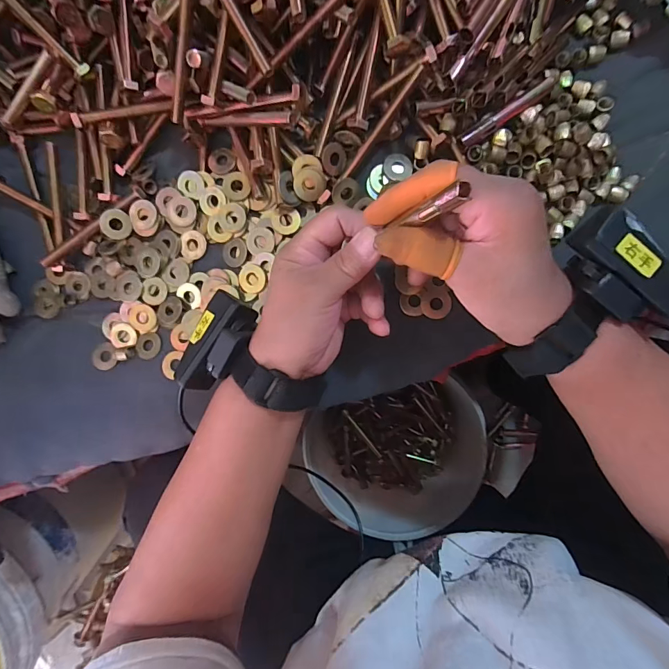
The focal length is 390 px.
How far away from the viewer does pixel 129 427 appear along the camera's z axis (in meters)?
0.350

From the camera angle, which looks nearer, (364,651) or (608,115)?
(364,651)

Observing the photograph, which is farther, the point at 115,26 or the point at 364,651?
the point at 115,26

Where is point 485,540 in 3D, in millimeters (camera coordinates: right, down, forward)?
(125, 170, 318)

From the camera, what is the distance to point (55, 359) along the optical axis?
35.8cm

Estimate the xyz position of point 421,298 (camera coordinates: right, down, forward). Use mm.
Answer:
(71, -30, 320)

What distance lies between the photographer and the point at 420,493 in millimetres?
659

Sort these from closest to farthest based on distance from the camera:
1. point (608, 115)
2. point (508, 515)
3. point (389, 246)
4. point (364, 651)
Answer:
point (389, 246) < point (364, 651) < point (608, 115) < point (508, 515)

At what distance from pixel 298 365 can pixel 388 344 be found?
0.103 metres

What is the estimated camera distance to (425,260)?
21.9 centimetres

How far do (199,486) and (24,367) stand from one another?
21.9cm

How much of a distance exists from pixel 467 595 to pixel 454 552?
5.3 centimetres

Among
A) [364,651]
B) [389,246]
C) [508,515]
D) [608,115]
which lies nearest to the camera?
[389,246]

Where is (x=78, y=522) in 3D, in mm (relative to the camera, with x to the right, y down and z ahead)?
(-408, 300, 627)

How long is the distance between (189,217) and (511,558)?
1.221 feet

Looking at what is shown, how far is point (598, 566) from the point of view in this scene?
0.425 meters

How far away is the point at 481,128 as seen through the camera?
0.996ft

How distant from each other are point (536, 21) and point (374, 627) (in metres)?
0.459

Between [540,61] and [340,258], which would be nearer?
[340,258]

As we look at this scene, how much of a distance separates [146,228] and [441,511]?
0.537 m

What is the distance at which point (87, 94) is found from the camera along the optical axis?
32.8 cm

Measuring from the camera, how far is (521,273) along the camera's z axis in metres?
0.206

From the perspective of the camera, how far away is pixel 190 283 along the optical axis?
0.343 metres
